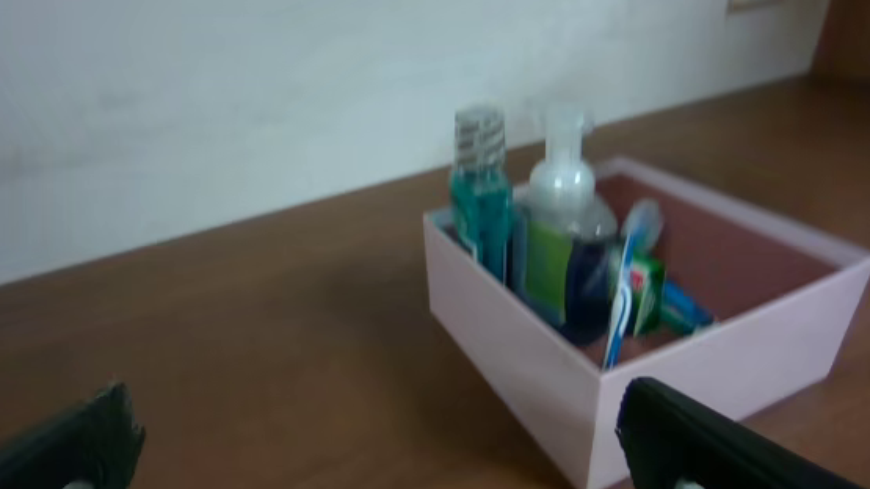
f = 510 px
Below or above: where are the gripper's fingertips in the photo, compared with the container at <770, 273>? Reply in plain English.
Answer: In the photo, the gripper's fingertips are below the container at <770, 273>.
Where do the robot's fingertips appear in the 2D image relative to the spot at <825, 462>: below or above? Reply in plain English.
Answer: In the 2D image, the robot's fingertips are above the spot at <825, 462>.
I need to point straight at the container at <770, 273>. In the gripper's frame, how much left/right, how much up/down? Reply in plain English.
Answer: In the end effector's frame, pointing the fingers straight at the container at <770, 273> calls for a shift of 26.1 cm right and 10.5 cm down.
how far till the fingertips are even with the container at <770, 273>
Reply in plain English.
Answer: The along-axis distance from the fingertips to the container at <770, 273> works out to 22.2 cm.
